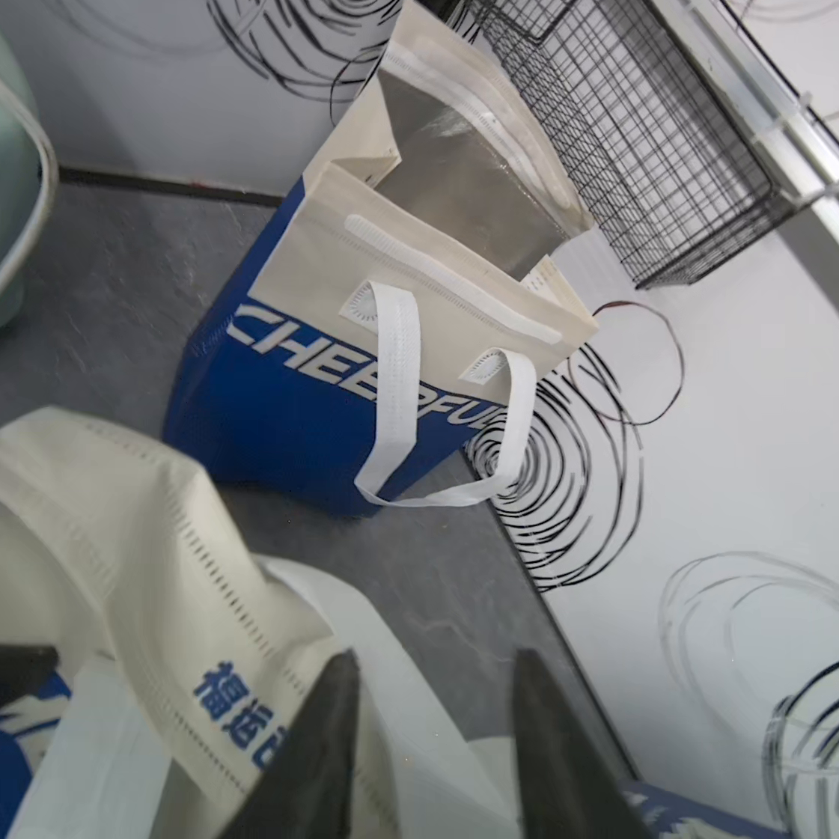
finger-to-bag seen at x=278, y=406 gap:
24.3 cm.
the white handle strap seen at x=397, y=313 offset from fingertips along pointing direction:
17.8 cm.
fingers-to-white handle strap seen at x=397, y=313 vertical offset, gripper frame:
0.7 cm up.
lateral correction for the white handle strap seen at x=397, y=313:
Left.
